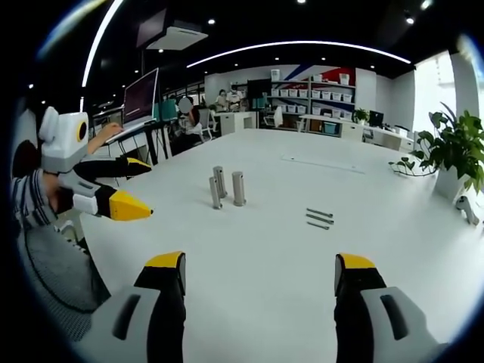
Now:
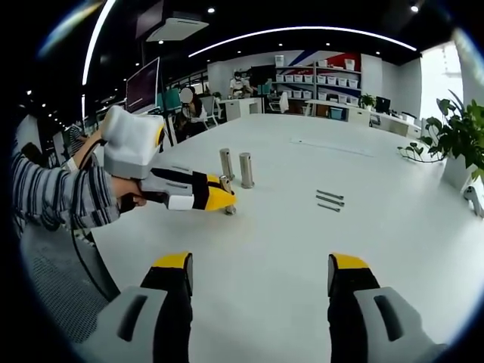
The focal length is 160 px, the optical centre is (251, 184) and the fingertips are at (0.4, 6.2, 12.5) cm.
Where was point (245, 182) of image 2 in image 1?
[237, 200]
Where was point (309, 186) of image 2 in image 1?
[299, 204]
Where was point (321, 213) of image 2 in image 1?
[310, 231]
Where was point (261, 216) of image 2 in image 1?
[252, 234]
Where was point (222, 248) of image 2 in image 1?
[214, 264]
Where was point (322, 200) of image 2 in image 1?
[312, 218]
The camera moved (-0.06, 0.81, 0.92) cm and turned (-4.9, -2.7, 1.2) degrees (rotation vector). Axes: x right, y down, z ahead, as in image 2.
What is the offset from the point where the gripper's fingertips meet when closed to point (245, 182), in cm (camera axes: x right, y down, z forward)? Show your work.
Same point in image 1: (237, 200)
Lens distortion: small
Corrected for the turn = (237, 200) rotated by (4.9, 2.7, -1.2) degrees = (245, 186)
Disparity in y = 186 − 182 = 4 px, too small to triangulate
Depth by eye ≈ 29.6 cm
Right of the camera = (x − centre x) × depth / focal length = (245 − 251) × 29.6 / 160 = -1.1 cm
Down from the camera = (y − centre y) × depth / focal length = (182 − 184) × 29.6 / 160 = -0.4 cm
Offset = (right, down, depth) − fingertips = (-1.1, -0.4, 29.6) − (0.4, 6.2, 12.5) = (-1.5, -6.6, 17.1) cm
Would closing now pinch that exact spot? no
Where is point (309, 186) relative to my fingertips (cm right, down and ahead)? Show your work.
Same point in image 1: (299, 204)
Lens distortion: small
Corrected for the turn = (299, 204) rotated by (4.9, 2.7, -1.2) degrees = (307, 189)
Disparity in y = 189 − 186 = 3 px, too small to triangulate
Depth by eye ≈ 29.0 cm
Right of the camera ≈ 11.0 cm
Down from the camera ≈ 0.3 cm
Offset = (right, down, depth) − fingertips = (11.0, 0.3, 29.0) − (0.4, 6.2, 12.5) = (10.6, -5.9, 16.5) cm
Would closing now pinch that exact spot? no
